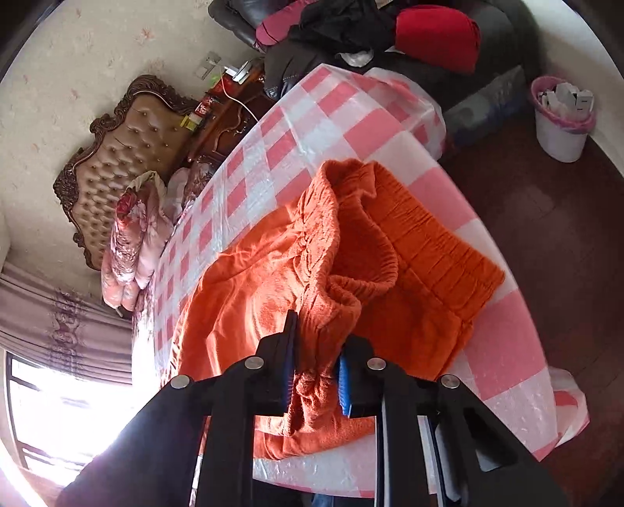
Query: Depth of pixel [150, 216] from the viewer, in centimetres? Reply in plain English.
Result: 112.8 cm.
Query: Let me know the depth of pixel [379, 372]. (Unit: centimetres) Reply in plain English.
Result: Pixel [379, 372] sits about 7.2 cm away.
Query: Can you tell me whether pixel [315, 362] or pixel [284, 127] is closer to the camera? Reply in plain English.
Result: pixel [315, 362]
